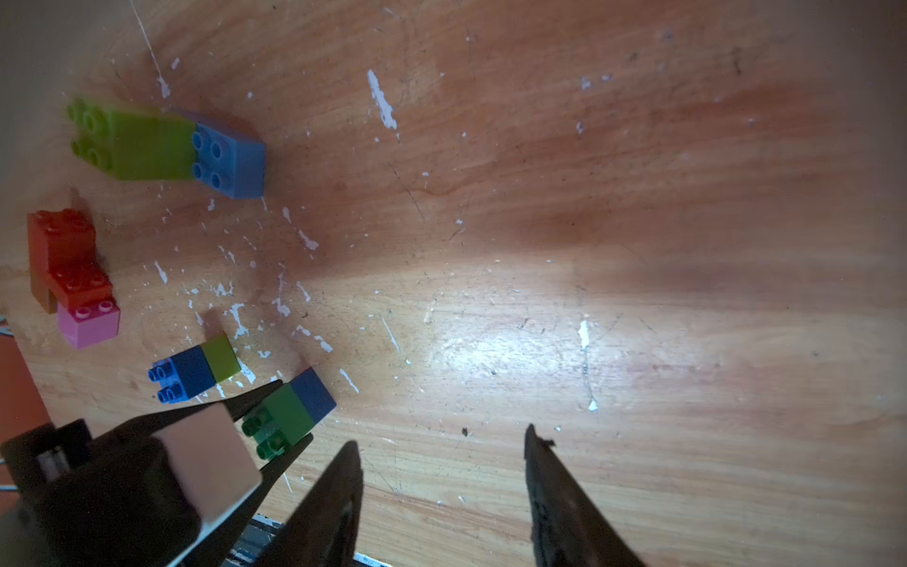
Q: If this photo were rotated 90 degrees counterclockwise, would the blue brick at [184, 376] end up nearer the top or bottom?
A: bottom
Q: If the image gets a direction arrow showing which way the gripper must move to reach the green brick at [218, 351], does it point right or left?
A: left
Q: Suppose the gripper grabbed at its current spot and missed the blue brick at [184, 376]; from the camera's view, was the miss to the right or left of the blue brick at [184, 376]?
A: right
